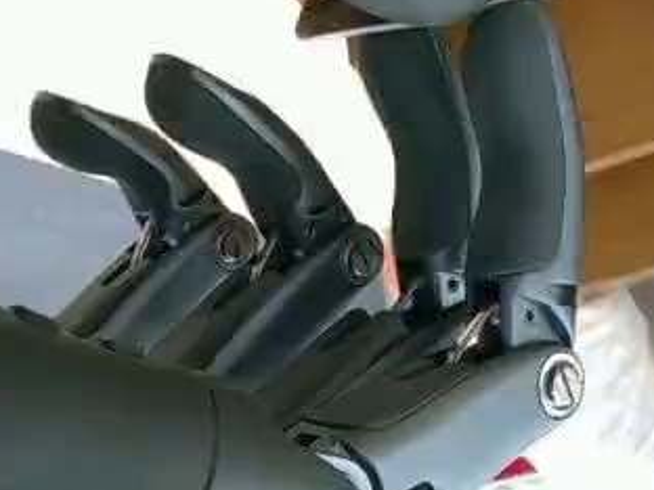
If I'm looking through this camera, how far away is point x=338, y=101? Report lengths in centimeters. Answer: About 42.1 cm.
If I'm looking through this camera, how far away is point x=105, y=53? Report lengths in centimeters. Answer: About 36.4 cm.
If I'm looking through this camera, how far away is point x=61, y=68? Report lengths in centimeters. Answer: About 36.7 cm.
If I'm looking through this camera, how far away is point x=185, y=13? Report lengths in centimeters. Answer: About 34.5 cm.
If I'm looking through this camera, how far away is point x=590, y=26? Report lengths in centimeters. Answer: About 18.9 cm.
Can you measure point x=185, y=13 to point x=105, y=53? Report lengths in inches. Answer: About 1.5 in.
